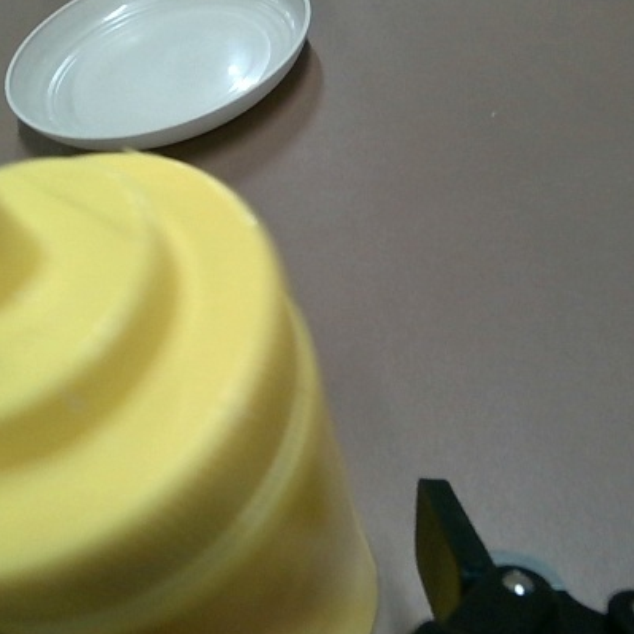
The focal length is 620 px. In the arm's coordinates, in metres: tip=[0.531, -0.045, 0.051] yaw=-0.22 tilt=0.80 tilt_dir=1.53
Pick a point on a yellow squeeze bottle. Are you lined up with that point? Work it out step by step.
Yellow squeeze bottle: at (64, 432)
Spot straight below the gripper: (241, 491)
Error right in the image ~ 0.006 m, ignoring height (the point only appears left of the landing spot because of the viewpoint)
Error up in the image ~ -0.028 m, ignoring height (the point only appears above the landing spot because of the viewpoint)
Image right, in the arm's axes = (cos(yaw), sin(yaw)) = (cos(-0.22), sin(-0.22)) = (0.976, -0.218)
Image up, in the arm's axes = (-sin(yaw), cos(yaw)) = (0.218, 0.976)
Move = error right * image right + error up * image up = 0.006 * (0.976, -0.218) + (-0.028) * (0.218, 0.976) = (0.000, -0.029) m
Goal = tip + move = (0.531, -0.045) + (0.000, -0.029) = (0.531, -0.074) m
Length of the move = sqrt(0.000**2 + (-0.029)**2) = 0.029 m
Lined up (within 0.02 m)? 0.029 >= 0.02, so no
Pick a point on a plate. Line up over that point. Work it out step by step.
Plate: at (170, 50)
Spot straight below the gripper: (241, 491)
Error right in the image ~ -0.070 m
Error up in the image ~ 0.315 m
Image right, in the arm's axes = (cos(yaw), sin(yaw)) = (cos(-0.22), sin(-0.22)) = (0.976, -0.218)
Image up, in the arm's axes = (-sin(yaw), cos(yaw)) = (0.218, 0.976)
Move = error right * image right + error up * image up = -0.070 * (0.976, -0.218) + 0.315 * (0.218, 0.976) = (0.000, 0.323) m
Goal = tip + move = (0.531, -0.045) + (0.000, 0.323) = (0.531, 0.278) m
Length of the move = sqrt(0.000**2 + 0.323**2) = 0.323 m
Already lined up (within 0.02 m)? 0.323 >= 0.02, so no
